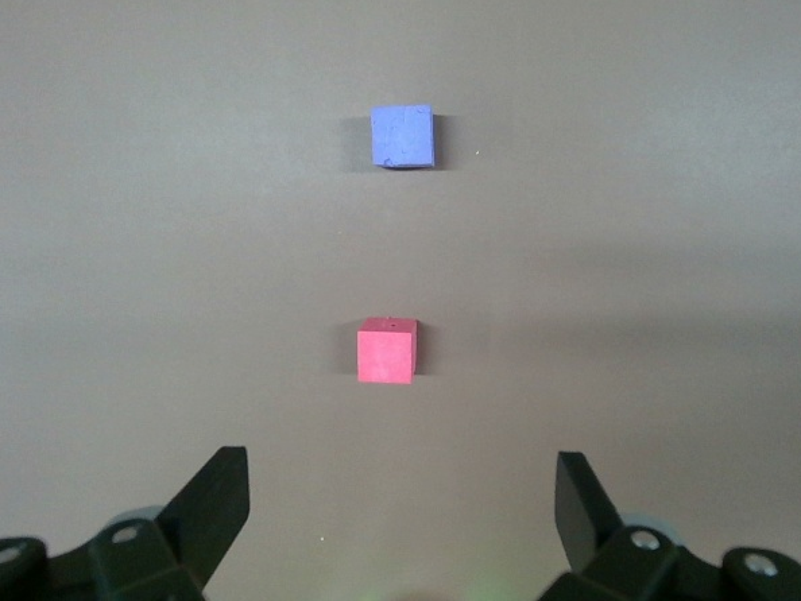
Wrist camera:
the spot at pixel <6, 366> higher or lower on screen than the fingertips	higher
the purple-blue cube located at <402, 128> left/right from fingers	2.4 cm left
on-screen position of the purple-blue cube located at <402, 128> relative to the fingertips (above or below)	above
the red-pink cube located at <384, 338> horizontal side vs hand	left
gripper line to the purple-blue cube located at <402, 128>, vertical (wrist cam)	18.6 cm up
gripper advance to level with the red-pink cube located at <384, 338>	40.7 cm
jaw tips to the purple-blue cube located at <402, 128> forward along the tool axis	38.4 cm
